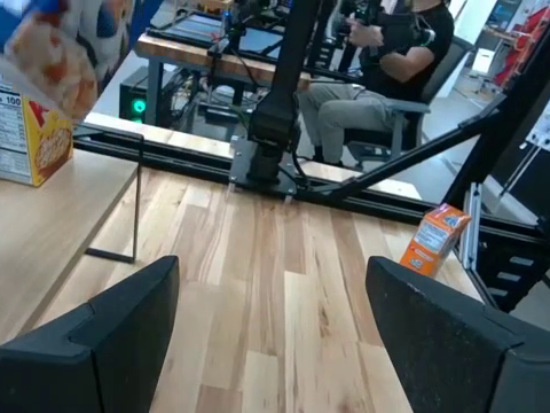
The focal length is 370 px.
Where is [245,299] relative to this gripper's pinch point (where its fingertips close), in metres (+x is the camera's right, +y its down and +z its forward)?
(-0.039, 0.099, 0.363)

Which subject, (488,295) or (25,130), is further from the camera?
(488,295)

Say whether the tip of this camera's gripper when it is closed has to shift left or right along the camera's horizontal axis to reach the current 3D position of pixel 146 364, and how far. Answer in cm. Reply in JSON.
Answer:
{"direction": "left", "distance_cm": 2.9}

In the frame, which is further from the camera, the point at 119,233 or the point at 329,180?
the point at 329,180

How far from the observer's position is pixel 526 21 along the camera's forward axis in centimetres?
486.6

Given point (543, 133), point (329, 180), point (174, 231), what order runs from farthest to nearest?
1. point (543, 133)
2. point (329, 180)
3. point (174, 231)

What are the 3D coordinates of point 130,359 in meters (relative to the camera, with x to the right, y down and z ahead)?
(-0.028, 0.030, 0.070)

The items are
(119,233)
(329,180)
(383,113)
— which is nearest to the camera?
(119,233)

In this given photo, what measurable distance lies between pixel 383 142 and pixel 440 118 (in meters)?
2.556

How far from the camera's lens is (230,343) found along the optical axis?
1.354ft

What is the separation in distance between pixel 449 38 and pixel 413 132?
1.613 feet

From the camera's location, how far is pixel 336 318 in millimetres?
487

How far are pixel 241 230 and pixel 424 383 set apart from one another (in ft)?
1.697

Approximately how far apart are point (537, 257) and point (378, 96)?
1480mm

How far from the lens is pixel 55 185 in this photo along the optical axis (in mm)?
329

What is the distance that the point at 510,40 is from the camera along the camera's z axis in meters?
5.002

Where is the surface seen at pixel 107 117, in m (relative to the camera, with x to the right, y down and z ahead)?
(-0.377, -0.200, 0.803)

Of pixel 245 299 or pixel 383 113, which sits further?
pixel 383 113

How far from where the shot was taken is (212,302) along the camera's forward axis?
0.455 meters

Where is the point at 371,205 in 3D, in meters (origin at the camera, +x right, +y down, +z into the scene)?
(0.183, -0.001, 0.728)

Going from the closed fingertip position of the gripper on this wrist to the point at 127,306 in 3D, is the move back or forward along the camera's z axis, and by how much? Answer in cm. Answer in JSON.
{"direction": "back", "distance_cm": 4.0}

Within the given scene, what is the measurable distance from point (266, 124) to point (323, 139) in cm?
150.3

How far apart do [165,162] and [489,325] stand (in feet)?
2.177

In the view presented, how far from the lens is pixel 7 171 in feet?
1.010

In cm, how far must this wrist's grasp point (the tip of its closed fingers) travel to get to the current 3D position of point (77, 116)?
14.5

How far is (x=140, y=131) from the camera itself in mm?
788

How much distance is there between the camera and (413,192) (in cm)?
86.5
